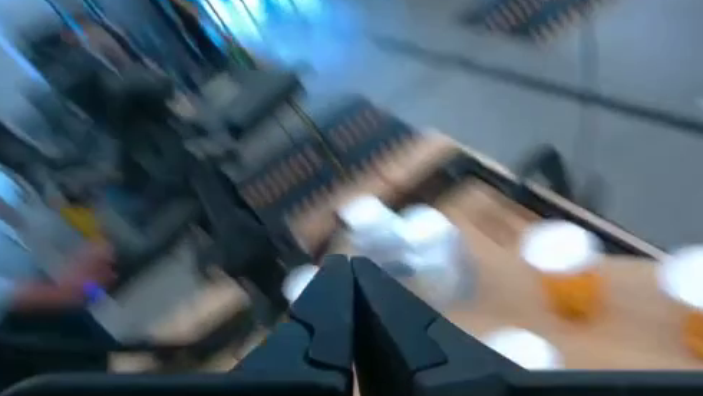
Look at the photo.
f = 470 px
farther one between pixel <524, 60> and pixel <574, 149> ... pixel <524, 60>
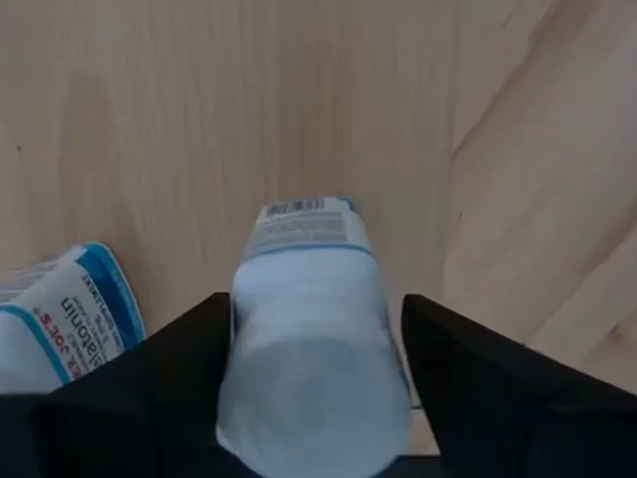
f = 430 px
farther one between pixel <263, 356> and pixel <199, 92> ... pixel <199, 92>
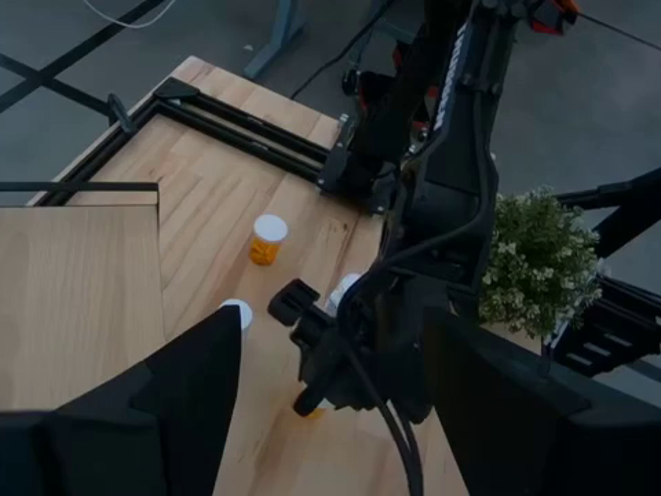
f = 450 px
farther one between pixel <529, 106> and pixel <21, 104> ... pixel <529, 106>
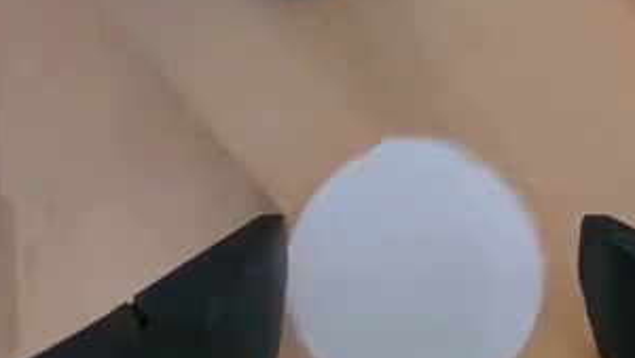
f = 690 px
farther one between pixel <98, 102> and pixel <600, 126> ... pixel <98, 102>
